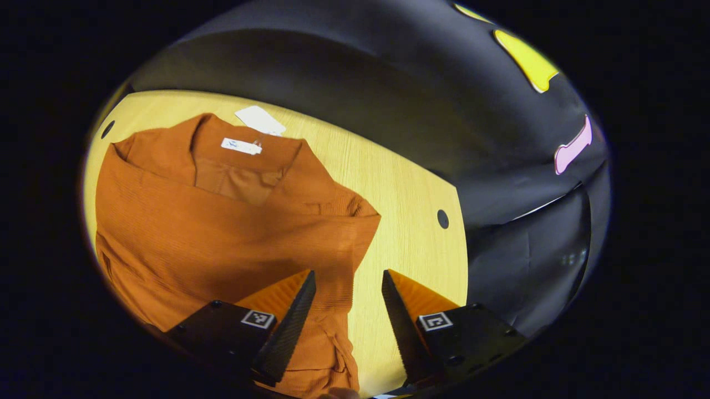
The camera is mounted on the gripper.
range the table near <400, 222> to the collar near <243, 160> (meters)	0.280
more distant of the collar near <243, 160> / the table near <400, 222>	table
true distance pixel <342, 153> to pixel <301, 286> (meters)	0.237
